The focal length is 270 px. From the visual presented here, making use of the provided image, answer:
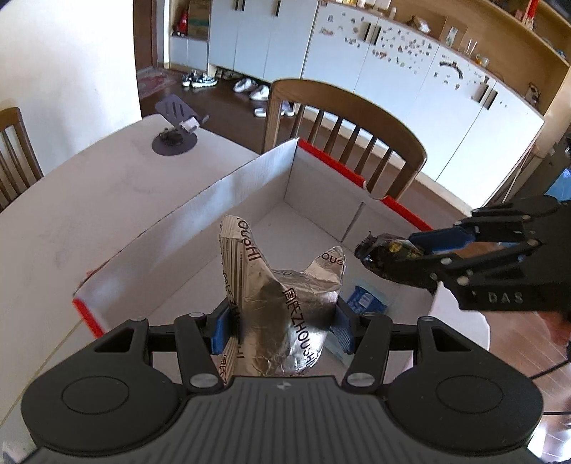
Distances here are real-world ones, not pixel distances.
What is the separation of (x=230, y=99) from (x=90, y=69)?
146.4cm

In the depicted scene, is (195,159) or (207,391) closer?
(207,391)

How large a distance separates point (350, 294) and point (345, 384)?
0.260 meters

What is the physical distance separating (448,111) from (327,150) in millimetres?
1220

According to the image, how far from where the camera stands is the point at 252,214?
0.319m

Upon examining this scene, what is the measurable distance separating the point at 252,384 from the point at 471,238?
7.64 inches

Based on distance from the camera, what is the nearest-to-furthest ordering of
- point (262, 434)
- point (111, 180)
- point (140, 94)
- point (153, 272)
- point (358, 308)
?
point (262, 434) → point (153, 272) → point (358, 308) → point (111, 180) → point (140, 94)

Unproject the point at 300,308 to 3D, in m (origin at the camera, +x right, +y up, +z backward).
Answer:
(0.008, -0.031, -0.117)

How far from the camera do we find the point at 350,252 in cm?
34.6

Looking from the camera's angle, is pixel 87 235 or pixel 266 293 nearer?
pixel 266 293

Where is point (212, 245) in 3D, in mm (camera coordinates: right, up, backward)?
(-76, -8, -285)

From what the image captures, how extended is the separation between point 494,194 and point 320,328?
2.022 m

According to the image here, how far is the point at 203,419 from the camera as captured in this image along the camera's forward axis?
4.5 centimetres

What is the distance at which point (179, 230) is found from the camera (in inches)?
8.68

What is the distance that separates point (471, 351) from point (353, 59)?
6.165 ft

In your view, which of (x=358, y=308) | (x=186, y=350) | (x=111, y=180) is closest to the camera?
(x=186, y=350)

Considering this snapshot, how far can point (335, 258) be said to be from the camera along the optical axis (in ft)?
0.475

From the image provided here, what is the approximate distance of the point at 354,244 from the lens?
33.6 cm

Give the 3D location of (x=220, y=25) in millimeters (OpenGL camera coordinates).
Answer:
(-527, 1801, -1690)

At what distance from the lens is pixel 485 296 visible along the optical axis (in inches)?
4.31

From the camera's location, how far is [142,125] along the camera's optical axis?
438mm

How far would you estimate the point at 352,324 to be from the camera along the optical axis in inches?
4.04

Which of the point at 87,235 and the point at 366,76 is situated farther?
the point at 366,76
